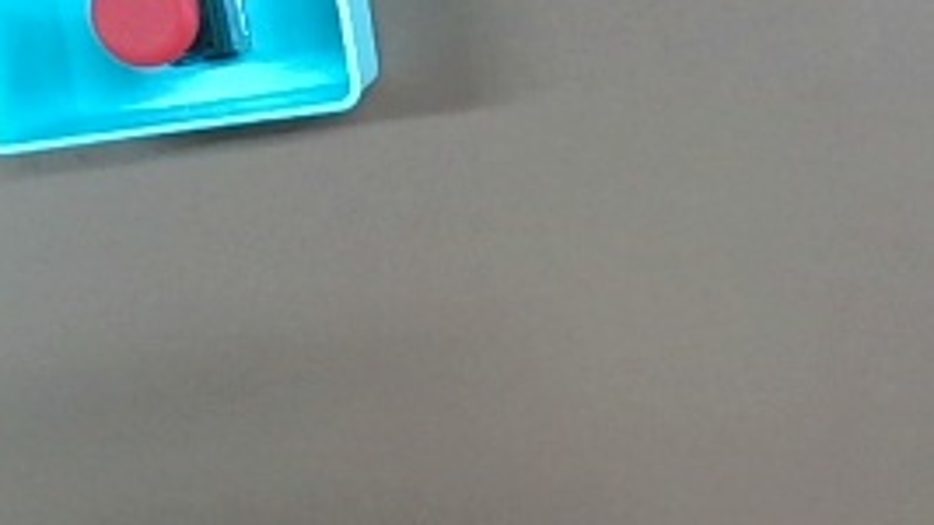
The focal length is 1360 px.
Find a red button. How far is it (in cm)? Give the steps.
Position in the image: (145, 15)
Edges: (92, 12), (201, 12)
Span in the image = 201 − 92 = 109 px
Physical span ≈ 3.8 cm
Depth = focal length × physical span / span in the image = 1360 × 3.8 / 109 = 47.4 cm
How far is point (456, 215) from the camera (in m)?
0.57
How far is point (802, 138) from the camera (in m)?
0.56
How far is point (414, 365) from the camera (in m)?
0.58
